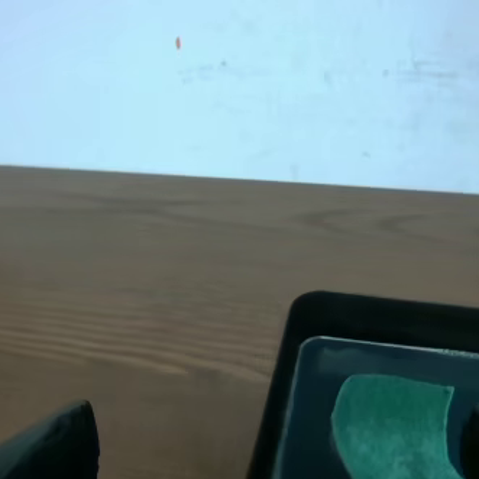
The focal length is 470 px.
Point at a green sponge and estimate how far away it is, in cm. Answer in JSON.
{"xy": [391, 410], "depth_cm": 26.1}
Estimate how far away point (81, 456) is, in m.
0.088
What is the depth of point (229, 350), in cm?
34.6
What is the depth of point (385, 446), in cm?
24.2
